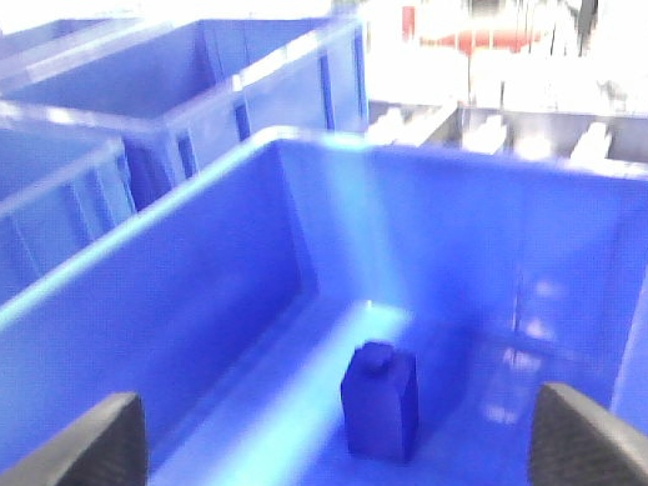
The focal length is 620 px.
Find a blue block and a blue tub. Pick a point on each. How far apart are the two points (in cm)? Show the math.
Blue block: pixel (380, 386), depth ≈ 41.3 cm
Blue tub: pixel (25, 199), depth ≈ 53.1 cm
Offset in the image plane ≈ 32.6 cm
Depth offset = 53.1 - 41.3 = 11.8 cm
Distance = sqrt(offset in the image plane^2 + depth offset^2) = sqrt(32.6^2 + 11.8^2) = 34.7 cm
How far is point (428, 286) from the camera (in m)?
0.558
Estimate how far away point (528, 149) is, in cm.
97.8
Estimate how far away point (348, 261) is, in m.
0.591
